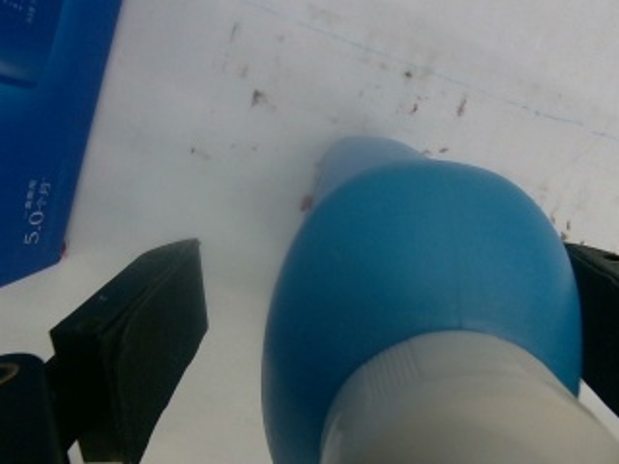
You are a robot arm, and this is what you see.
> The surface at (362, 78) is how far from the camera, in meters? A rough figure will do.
The distance from the camera to the surface at (362, 78) is 0.21 m.
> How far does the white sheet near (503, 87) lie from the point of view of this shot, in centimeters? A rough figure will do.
Along the camera's viewing axis, the white sheet near (503, 87) is 21 cm out.
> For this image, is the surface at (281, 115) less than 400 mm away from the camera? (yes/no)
Yes.
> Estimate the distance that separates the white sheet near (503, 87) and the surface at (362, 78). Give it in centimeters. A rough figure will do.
A straight line from the white sheet near (503, 87) to the surface at (362, 78) would be 7 cm long.
